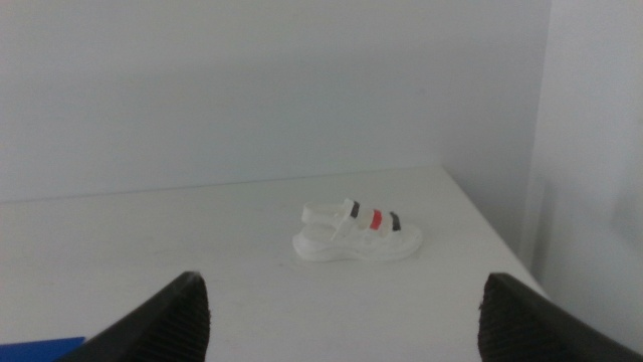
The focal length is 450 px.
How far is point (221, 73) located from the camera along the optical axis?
0.604 meters

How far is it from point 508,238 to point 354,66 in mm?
386

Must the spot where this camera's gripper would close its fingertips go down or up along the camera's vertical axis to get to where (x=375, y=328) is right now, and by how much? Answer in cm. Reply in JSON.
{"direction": "down", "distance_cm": 9.1}

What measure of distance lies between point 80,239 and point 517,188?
61.0 centimetres

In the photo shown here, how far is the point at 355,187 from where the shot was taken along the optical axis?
62.1 cm

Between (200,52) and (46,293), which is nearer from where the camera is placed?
(46,293)

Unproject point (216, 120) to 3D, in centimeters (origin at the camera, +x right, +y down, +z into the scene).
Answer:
(-14.5, -8.3, 62.9)

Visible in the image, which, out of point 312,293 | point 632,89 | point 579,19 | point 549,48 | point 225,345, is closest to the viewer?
point 225,345

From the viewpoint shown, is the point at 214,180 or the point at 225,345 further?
the point at 214,180

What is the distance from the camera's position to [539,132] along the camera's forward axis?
66.1cm

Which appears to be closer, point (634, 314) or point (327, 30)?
point (634, 314)

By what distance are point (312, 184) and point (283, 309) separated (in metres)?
0.255

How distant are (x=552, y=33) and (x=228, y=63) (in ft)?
1.415

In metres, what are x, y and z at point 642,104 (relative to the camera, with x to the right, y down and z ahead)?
(0.324, -0.077, 0.460)

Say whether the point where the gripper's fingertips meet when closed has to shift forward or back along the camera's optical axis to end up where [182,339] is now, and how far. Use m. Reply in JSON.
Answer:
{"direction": "back", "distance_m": 0.024}

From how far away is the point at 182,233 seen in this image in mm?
524

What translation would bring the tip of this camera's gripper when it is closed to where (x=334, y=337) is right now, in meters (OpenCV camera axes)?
(0.003, 0.096, 0.253)

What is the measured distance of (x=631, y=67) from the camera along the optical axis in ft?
1.542

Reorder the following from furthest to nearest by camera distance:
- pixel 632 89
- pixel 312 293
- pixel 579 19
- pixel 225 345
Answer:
pixel 579 19 > pixel 632 89 > pixel 312 293 > pixel 225 345

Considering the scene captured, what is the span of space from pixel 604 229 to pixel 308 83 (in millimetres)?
405

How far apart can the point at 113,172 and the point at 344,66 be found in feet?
1.172

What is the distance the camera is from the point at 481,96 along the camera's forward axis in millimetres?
644

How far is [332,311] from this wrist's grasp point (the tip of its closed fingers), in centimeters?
29.3

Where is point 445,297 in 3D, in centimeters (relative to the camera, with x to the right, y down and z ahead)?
(11.2, 10.6, 41.3)

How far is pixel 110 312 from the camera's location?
40.8 cm

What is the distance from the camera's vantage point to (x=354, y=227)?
45.7cm

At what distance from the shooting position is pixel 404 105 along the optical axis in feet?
2.105
